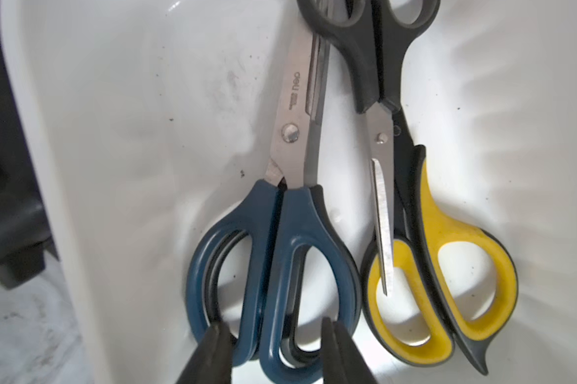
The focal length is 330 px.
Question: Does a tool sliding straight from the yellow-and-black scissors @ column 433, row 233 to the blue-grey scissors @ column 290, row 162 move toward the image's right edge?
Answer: no

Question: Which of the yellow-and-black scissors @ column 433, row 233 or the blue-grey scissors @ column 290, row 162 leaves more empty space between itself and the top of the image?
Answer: the yellow-and-black scissors

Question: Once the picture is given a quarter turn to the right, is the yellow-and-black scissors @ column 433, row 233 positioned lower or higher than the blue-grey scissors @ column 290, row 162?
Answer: lower

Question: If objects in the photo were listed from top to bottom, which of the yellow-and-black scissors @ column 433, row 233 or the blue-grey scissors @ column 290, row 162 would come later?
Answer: the yellow-and-black scissors

